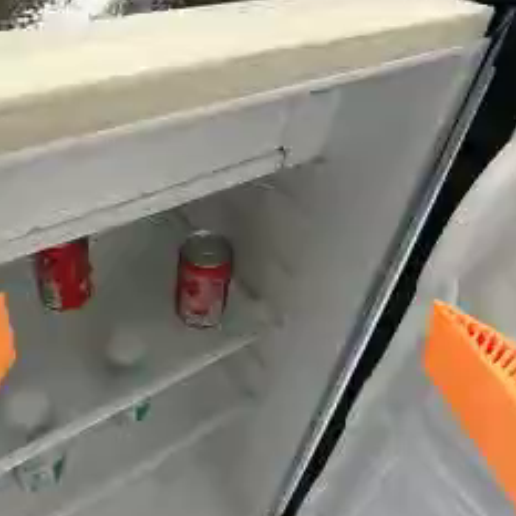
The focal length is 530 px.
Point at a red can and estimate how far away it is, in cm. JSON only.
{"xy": [207, 255], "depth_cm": 53.7}
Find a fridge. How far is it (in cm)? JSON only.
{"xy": [397, 149], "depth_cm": 39.5}
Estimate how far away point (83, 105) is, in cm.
18.8
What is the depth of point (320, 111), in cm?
42.3
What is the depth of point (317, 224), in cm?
50.1
